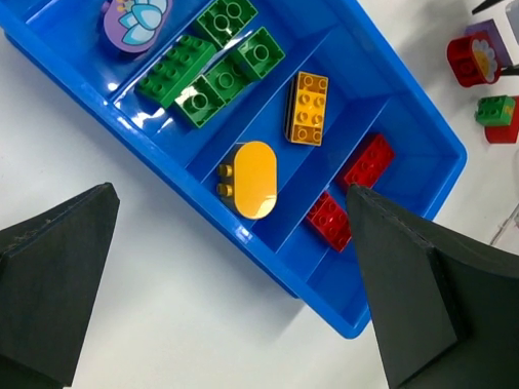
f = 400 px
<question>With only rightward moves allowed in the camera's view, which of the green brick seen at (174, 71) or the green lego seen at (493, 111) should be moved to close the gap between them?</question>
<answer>the green brick</answer>
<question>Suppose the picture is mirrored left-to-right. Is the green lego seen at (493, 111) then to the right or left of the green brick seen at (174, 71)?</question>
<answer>left</answer>
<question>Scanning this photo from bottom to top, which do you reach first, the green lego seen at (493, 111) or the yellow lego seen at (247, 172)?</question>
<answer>the yellow lego</answer>
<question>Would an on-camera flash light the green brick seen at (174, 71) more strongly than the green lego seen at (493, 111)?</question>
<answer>yes</answer>
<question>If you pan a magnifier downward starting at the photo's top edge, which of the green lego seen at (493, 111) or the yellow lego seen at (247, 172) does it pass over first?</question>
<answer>the green lego</answer>
